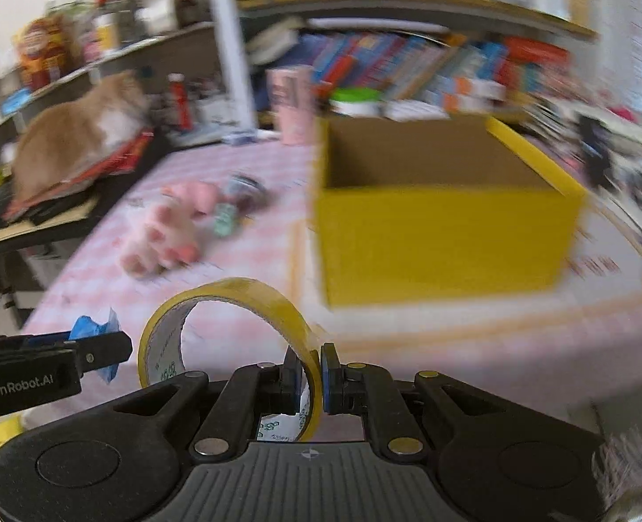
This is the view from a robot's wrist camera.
Prompt: Find the distance between the surface at [285, 63] and the camera. Reply in plain English.
Response: 27.1 inches.

Prompt: depth of the surface at [171, 5]
Reply in plain English.
Response: It's about 18.9 inches away.

Prompt: Is the surface at [113, 244] more distant from the camera than 10 inches? (yes/no)
Response: yes

